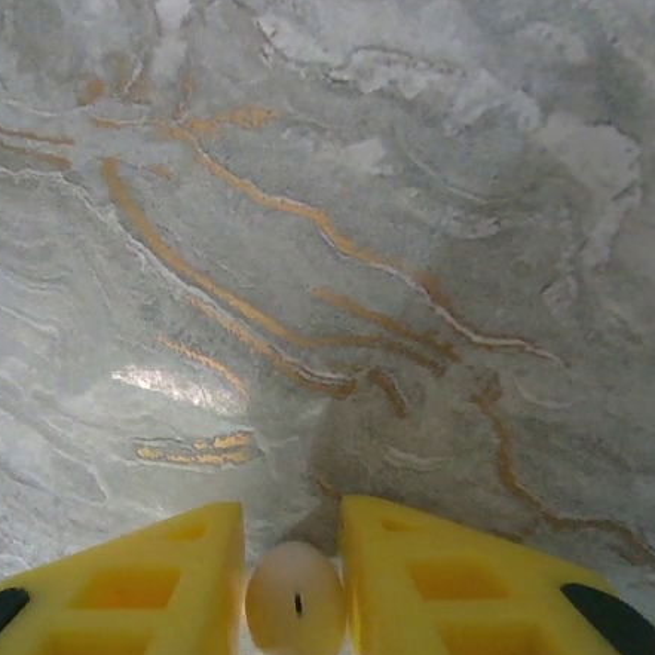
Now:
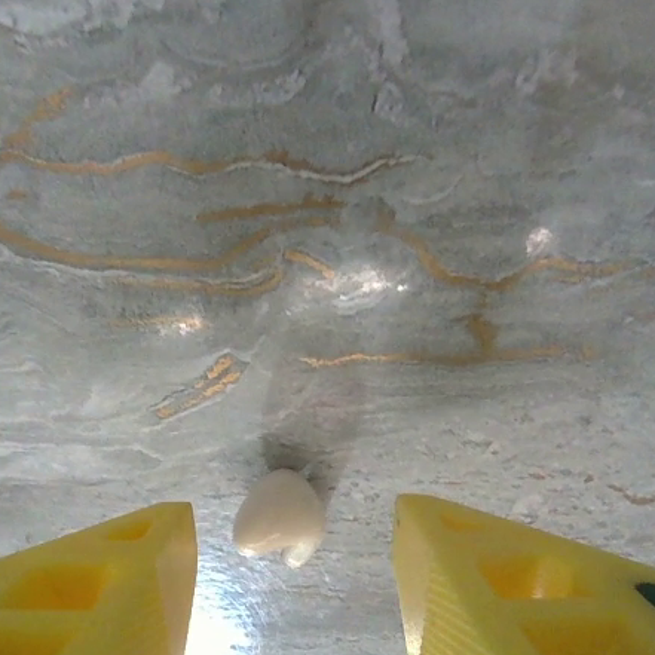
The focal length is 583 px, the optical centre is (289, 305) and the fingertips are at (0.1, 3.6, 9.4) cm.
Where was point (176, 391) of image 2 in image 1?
[172, 438]
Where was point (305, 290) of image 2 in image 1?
[368, 417]
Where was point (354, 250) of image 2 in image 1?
[440, 406]
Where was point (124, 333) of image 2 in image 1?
[164, 353]
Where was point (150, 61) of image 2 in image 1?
[369, 134]
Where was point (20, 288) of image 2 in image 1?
[98, 254]
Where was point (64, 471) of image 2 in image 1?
[2, 450]
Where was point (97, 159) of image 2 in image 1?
[258, 185]
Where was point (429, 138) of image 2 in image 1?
[577, 348]
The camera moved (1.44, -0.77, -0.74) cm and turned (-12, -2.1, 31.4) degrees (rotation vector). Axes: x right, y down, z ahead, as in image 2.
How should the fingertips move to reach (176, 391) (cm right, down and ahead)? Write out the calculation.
Match in image 1: (172, 438)
Lens distortion: small
Without the rotation = (172, 438) rotated by (12, 2.1, -31.4) degrees = (248, 353)
Shift in x = 248 - 176 = 72 px
Pixels from centre = 248 - 289 = -41 px
Depth = (focal length * move right - pixels from centre * move ahead) / shift = (583 * 1.44 - (-41) * (-0.74)) / 72 = (839.52 - 30.34) / 72 = 809.18 / 72 = 11.2 cm
Right of the camera = (x - centre x) * depth / focal length = (176 - 289) * 11.2 / 583 = -2.2 cm
Down from the camera = (y - centre y) * depth / focal length = (391 - 305) * 11.2 / 583 = 1.7 cm
From the fingertips = (right, down, depth) - fingertips = (-2.2, 1.7, 11.2) - (0.1, 3.6, 9.4) = (-2.3, -1.9, 1.8) cm
Would the fingertips close on that exact spot? no
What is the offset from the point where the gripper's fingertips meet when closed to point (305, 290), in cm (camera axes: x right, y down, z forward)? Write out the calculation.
Match in image 1: (368, 417)
Lens distortion: small
Without the rotation = (368, 417) rotated by (12, 2.1, -31.4) degrees = (402, 237)
Shift in x = 402 - 305 = 97 px
Pixels from centre = 402 - 289 = 113 px
Depth = (focal length * move right - pixels from centre * move ahead) / shift = (583 * 1.44 - 113 * (-0.74)) / 97 = (839.52 - (-83.62)) / 97 = 923.14 / 97 = 9.5 cm
Right of the camera = (x - centre x) * depth / focal length = (305 - 289) * 9.5 / 583 = 0.3 cm
Down from the camera = (y - centre y) * depth / focal length = (290 - 305) * 9.5 / 583 = -0.2 cm
From the fingertips = (right, down, depth) - fingertips = (0.3, -0.2, 9.5) - (0.1, 3.6, 9.4) = (0.2, -3.8, 0.1) cm
Would the fingertips close on that exact spot? no
